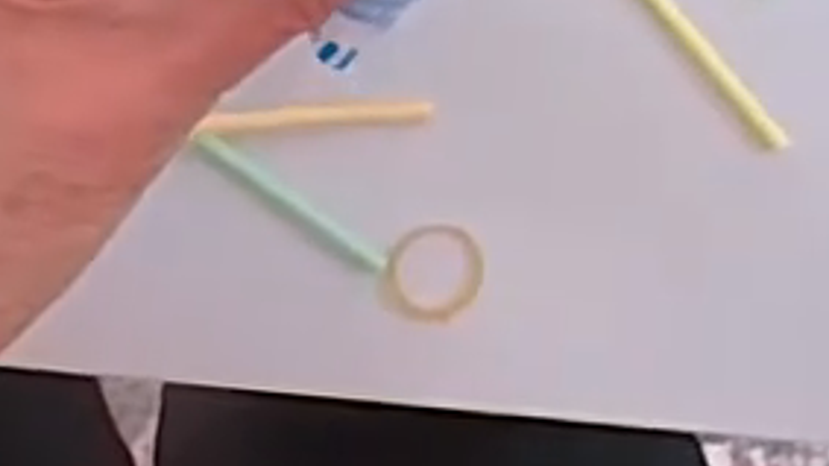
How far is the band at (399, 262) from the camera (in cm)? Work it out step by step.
Endpoints: (379, 274), (484, 273)
Actual span ≈ 2.3 cm
Span in the image = √((484 − 379)² + (274 − 273)²) = 105 px
Focal length ≈ 1660 px
Distance = focal length × actual span ÷ span in the image = 1660 × 2.3 ÷ 105 = 36.4 cm
